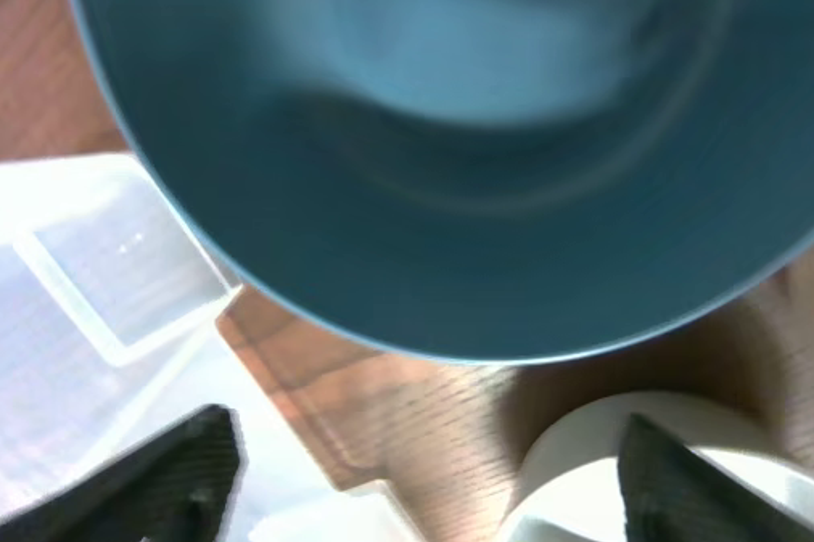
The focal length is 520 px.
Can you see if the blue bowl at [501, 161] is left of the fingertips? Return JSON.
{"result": false}
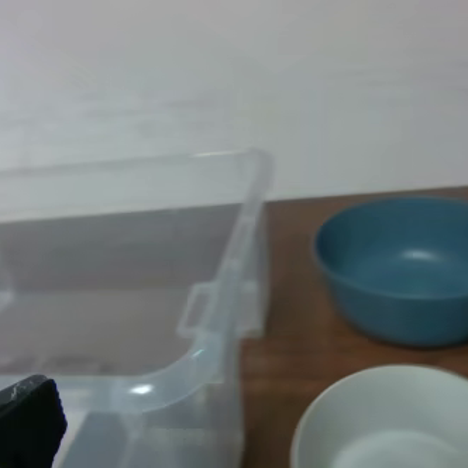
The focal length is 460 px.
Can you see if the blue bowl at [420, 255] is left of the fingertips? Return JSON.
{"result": false}
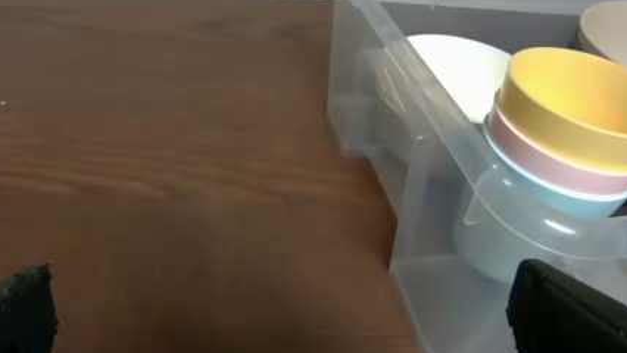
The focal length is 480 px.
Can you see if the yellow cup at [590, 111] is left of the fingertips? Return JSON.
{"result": false}
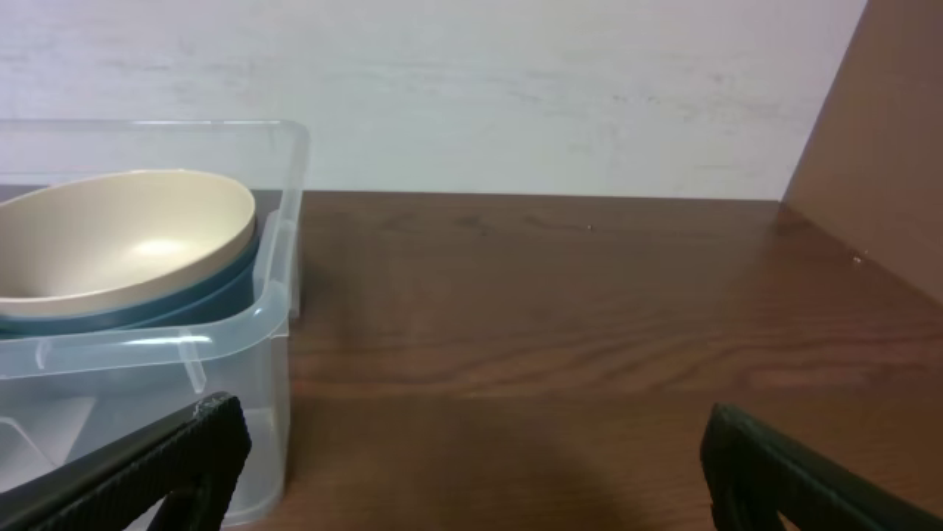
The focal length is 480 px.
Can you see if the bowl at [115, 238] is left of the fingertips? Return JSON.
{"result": true}
